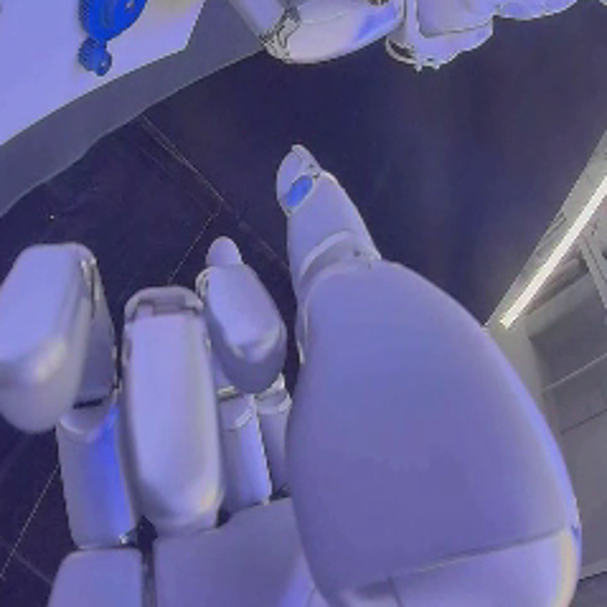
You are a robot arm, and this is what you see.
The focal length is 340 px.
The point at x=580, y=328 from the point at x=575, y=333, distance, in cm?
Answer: 5.4cm
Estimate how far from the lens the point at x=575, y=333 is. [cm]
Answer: 221.3cm
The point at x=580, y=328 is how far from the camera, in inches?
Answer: 85.8in
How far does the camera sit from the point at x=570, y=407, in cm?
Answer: 202.2cm
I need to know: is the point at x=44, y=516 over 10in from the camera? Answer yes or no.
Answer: yes
